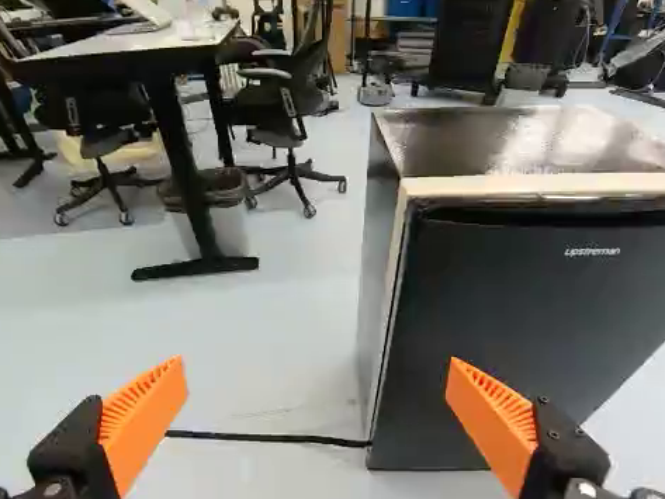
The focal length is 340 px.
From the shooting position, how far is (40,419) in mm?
950

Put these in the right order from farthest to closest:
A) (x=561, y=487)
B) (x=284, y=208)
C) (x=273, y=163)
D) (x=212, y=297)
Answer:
(x=273, y=163) > (x=284, y=208) > (x=212, y=297) > (x=561, y=487)

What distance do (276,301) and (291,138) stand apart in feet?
2.63

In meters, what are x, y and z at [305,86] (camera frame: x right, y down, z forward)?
(-0.118, -0.698, 1.545)

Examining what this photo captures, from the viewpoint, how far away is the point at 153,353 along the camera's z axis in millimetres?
1166

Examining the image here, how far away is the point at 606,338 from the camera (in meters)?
0.54

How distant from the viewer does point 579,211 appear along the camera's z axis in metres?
0.42

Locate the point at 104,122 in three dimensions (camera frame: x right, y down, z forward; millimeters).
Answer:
(-1035, -570, 1551)

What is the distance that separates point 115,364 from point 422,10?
4665mm

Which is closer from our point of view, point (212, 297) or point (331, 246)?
point (212, 297)

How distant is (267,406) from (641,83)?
592.8 cm

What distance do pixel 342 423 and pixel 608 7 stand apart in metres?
7.44

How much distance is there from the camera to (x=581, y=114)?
2.226ft

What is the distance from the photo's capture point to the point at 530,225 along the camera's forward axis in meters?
0.42

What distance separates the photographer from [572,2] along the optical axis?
3.62m

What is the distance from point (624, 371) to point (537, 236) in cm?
40.2

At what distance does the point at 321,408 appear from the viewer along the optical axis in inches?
39.18

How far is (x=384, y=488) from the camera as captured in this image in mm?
814

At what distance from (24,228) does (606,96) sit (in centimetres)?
600.5

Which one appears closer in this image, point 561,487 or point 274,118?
point 561,487

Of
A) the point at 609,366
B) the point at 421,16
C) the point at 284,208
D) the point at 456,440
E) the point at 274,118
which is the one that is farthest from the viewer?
the point at 421,16

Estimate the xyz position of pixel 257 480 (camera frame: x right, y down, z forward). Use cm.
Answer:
(-20.0, 62.3, 82.7)

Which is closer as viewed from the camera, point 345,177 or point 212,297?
point 212,297
